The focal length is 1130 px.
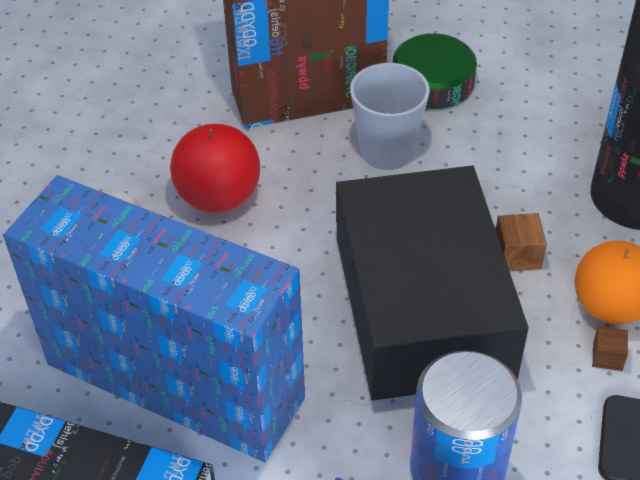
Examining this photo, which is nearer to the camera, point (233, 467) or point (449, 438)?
point (449, 438)

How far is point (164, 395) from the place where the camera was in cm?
88.1

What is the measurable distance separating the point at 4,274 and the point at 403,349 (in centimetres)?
37.8

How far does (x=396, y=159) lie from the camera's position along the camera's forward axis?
1075mm

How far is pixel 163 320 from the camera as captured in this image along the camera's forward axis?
0.80 metres

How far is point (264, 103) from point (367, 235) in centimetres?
23.6

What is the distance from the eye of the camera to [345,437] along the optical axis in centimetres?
89.6

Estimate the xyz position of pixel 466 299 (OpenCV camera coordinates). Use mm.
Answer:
(115, 47, 890)

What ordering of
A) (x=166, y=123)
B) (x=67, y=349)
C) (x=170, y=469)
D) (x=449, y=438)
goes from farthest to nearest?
1. (x=166, y=123)
2. (x=67, y=349)
3. (x=170, y=469)
4. (x=449, y=438)

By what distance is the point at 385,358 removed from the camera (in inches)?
34.40

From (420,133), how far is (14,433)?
49.0 centimetres

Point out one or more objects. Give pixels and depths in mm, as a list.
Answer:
- cup (388,96): 1087 mm

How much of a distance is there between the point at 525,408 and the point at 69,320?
36.8cm

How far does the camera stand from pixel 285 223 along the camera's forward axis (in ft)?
3.43

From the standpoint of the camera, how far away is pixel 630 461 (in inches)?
34.21

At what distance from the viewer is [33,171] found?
1093 mm

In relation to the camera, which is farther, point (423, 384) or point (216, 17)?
point (216, 17)

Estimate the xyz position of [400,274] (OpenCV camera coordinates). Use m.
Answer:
(0.065, 0.028, 0.907)
